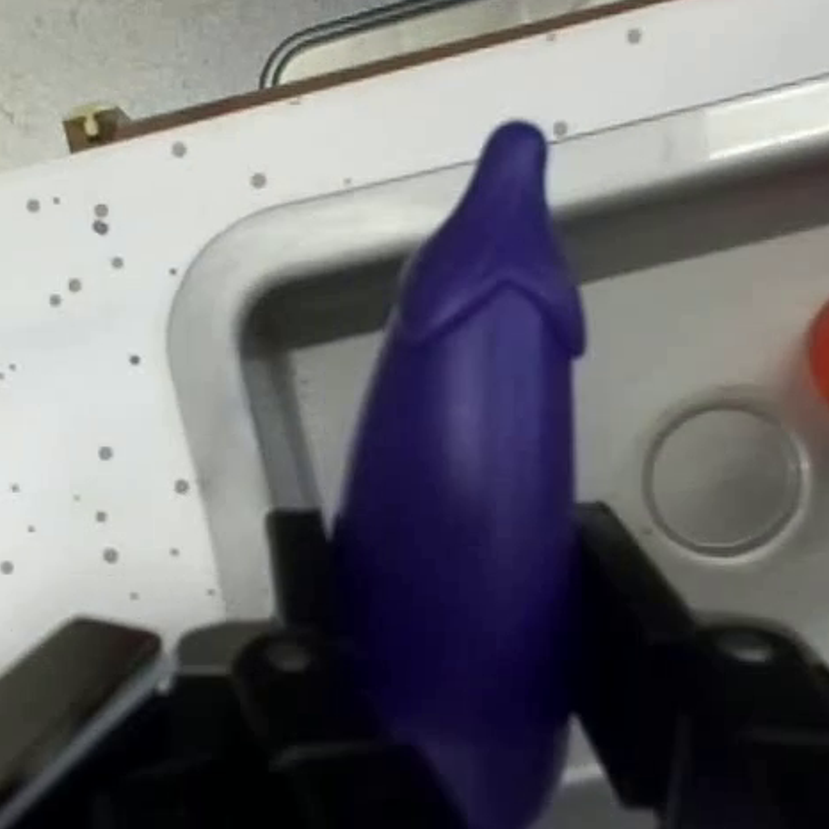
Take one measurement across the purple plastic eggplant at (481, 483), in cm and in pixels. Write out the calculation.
Physical size ≈ 2.6 cm
Opposite edges: (346, 481), (573, 485)
Size in pixels = √((573 - 346)² + (485 - 481)²) = 227 px
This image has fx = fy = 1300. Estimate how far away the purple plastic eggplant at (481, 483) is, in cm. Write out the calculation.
Distance = focal length · physical size / size in pixels = 1300 · 2.6 / 227 = 14.9 cm
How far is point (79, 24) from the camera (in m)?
0.80
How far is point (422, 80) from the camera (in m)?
0.26
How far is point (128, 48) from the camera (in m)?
0.80
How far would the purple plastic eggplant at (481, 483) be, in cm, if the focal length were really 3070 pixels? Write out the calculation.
Distance = focal length · physical size / size in pixels = 3070 · 2.6 / 227 = 35.2 cm
